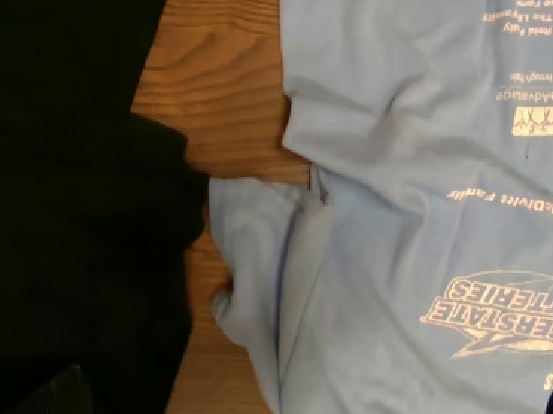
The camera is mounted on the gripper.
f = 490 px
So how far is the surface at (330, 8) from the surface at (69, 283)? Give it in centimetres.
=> ~22.2 cm
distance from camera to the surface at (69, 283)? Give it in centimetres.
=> ~27.7 cm
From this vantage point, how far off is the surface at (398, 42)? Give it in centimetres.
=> ~29.8 cm
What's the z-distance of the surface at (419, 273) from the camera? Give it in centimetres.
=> ~30.4 cm
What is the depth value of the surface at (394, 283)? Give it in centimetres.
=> ~30.5 cm
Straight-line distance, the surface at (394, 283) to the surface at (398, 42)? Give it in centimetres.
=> ~15.2 cm
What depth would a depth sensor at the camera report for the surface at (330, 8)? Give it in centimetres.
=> ~29.9 cm
